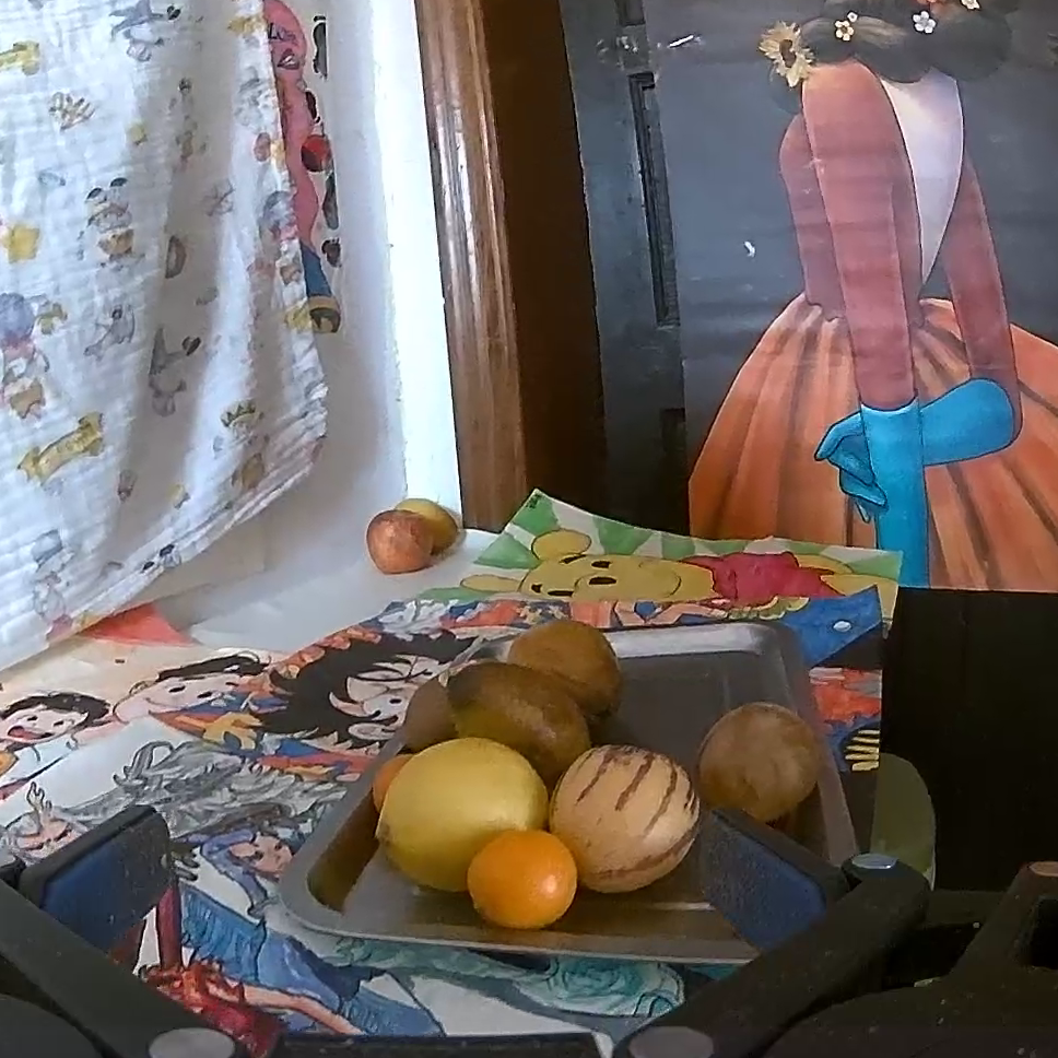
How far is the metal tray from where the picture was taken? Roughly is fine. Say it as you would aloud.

four hundred forty-three millimetres

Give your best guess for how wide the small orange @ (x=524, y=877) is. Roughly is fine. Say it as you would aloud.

thirty-four millimetres

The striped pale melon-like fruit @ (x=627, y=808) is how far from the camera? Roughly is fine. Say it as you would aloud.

two hundred fifty-five millimetres

